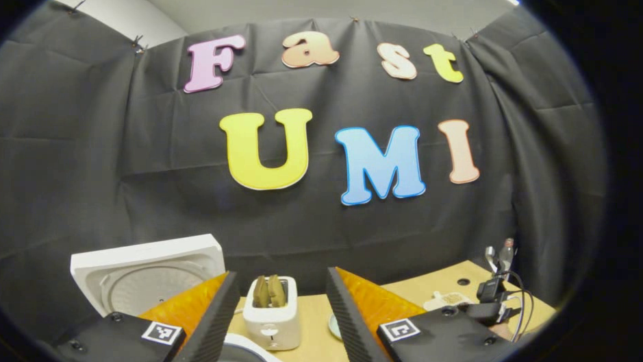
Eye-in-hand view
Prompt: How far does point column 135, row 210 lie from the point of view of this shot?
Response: 27.4 inches

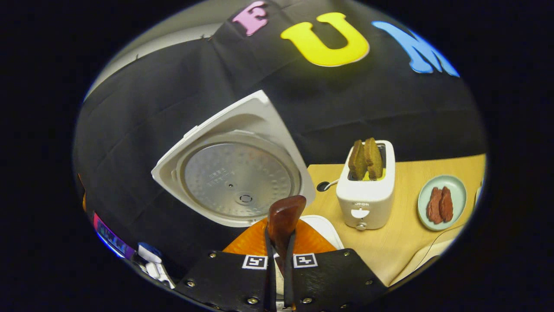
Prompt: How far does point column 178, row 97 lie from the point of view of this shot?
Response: 25.9 inches

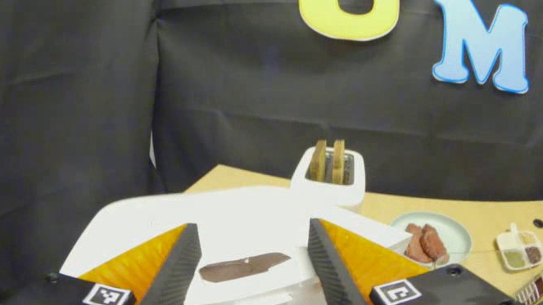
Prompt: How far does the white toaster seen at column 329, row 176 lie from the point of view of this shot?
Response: 20.1 inches

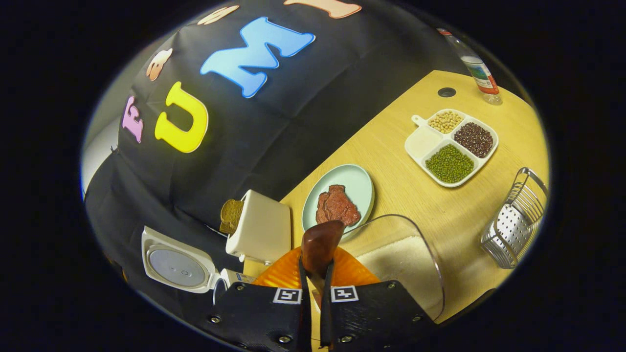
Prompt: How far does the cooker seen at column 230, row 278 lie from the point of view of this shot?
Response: 9.3 inches

